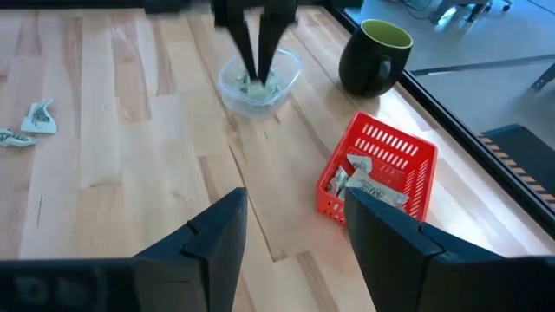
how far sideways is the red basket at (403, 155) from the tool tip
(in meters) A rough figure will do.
Something like 0.16 m to the right.
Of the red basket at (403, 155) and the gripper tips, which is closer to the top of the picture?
The red basket at (403, 155) is closer to the top edge than the gripper tips.
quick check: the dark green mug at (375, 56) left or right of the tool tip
It's right for the dark green mug at (375, 56).
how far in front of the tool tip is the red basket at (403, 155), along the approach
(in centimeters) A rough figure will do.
26 cm forward.
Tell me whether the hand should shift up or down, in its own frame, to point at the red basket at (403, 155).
Move down.
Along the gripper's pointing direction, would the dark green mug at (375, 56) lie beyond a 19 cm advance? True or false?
true
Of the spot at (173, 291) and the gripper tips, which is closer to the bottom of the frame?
The spot at (173, 291) is nearer the bottom of the frame than the gripper tips.
